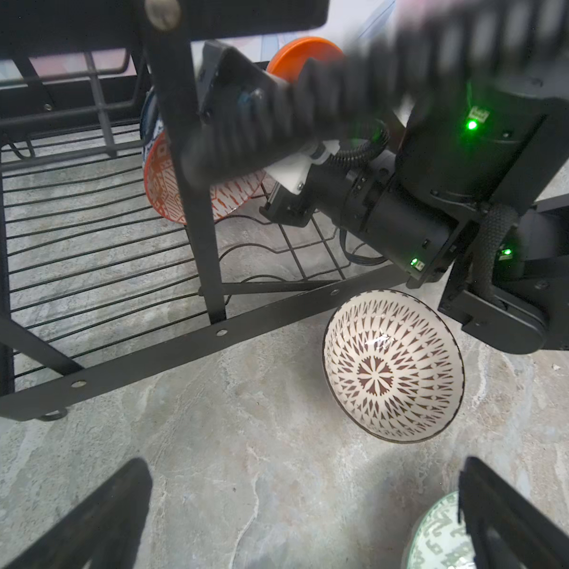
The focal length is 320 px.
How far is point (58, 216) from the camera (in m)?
0.321
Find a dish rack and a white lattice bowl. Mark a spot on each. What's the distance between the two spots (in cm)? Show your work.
Dish rack: pixel (89, 293), depth ≈ 29.2 cm
White lattice bowl: pixel (393, 364), depth ≈ 29.3 cm
Difference in the image plane ≈ 28.5 cm
Depth difference = 29.3 - 29.2 = 0.1 cm
Distance = √(difference in the image plane² + depth difference²) = √(28.5² + 0.1²) = 28.5 cm
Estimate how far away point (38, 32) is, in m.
0.074
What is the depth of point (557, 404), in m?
0.314
